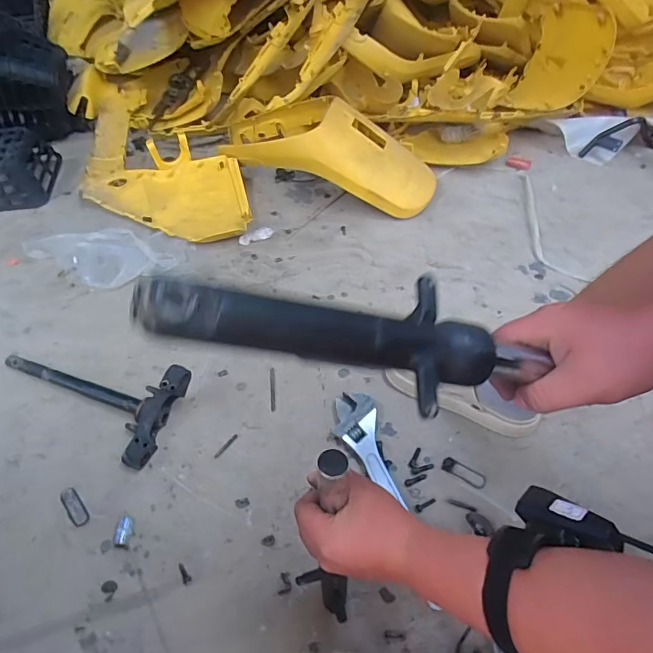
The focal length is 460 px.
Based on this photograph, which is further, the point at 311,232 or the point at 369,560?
the point at 311,232

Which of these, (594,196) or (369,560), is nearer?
(369,560)

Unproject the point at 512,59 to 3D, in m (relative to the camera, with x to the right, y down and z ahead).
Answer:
(0.676, -0.971, 1.678)

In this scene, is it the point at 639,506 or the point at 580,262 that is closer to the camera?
the point at 639,506

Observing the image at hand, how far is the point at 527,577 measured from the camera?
302mm

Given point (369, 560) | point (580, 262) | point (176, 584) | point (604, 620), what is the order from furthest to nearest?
point (580, 262) > point (176, 584) > point (369, 560) > point (604, 620)

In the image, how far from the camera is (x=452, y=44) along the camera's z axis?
156.0 centimetres

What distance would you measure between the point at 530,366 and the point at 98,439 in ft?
2.377

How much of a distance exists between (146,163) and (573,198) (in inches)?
48.08

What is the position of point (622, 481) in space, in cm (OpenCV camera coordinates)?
(46.8, 24.5, 73.1)

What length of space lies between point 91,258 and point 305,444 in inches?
27.56

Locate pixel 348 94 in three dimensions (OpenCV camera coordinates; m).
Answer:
(0.071, -0.759, 1.513)

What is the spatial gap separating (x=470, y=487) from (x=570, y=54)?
143.4cm

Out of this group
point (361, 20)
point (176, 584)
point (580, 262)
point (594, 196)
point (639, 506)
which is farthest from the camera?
point (361, 20)

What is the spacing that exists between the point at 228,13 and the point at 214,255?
32.75 inches

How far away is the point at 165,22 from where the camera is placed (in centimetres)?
141.6

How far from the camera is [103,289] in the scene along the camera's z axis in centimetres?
100.7

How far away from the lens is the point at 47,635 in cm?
60.3

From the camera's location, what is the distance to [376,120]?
4.383 feet

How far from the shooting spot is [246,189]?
127.5 centimetres

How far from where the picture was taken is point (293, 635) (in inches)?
23.67

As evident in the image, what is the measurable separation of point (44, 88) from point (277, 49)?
67.8cm

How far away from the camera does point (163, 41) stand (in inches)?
58.22
